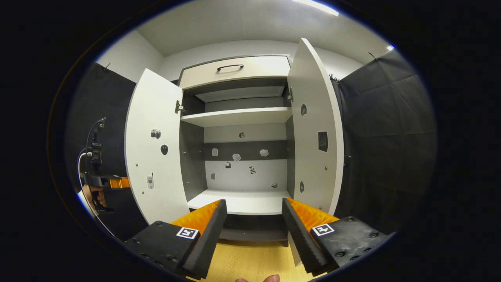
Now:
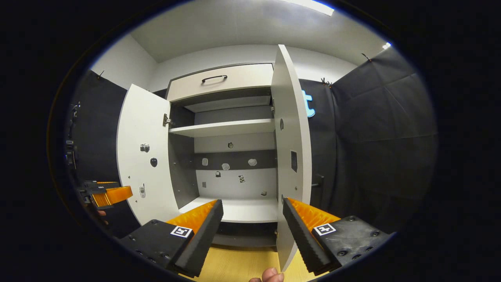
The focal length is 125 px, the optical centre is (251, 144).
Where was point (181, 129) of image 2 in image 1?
[194, 116]
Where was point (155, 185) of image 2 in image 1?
[164, 175]
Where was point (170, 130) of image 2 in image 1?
[181, 117]
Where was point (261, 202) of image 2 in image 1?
[271, 194]
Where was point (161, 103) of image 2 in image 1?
[174, 89]
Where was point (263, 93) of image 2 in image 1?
[278, 84]
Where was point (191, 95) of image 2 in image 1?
[206, 83]
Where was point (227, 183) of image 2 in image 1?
[237, 174]
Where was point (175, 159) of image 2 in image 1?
[185, 149]
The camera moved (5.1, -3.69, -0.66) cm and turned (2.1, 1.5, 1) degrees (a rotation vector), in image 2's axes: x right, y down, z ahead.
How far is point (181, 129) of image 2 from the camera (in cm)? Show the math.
Same point in image 1: (194, 116)
Lens distortion: too large to triangulate
Depth ≈ 49.5 cm
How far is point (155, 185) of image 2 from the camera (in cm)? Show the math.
Same point in image 1: (164, 175)
Lens distortion: too large to triangulate
Depth ≈ 36.0 cm
